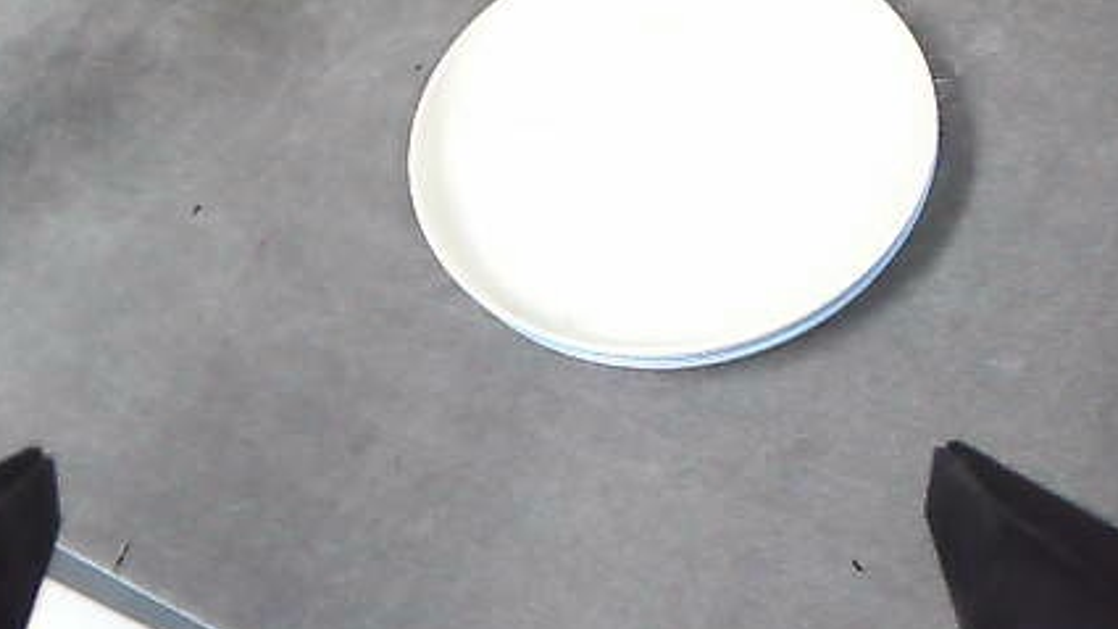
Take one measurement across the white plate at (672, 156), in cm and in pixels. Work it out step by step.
True span ≈ 20.7 cm
Edge pixels: (415, 197), (935, 103)
Span in the image = √((935 − 415)² + (197 − 103)²) = 528 px
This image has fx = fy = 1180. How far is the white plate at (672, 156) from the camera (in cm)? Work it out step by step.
Distance from the camera = focal length × true span ÷ span in the image = 1180 × 20.7 ÷ 528 = 46.3 cm
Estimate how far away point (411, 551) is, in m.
0.435
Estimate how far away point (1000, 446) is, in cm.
39.7
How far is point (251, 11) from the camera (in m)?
0.598
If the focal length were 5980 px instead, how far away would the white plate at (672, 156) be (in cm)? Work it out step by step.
Distance from the camera = focal length × true span ÷ span in the image = 5980 × 20.7 ÷ 528 = 234.4 cm
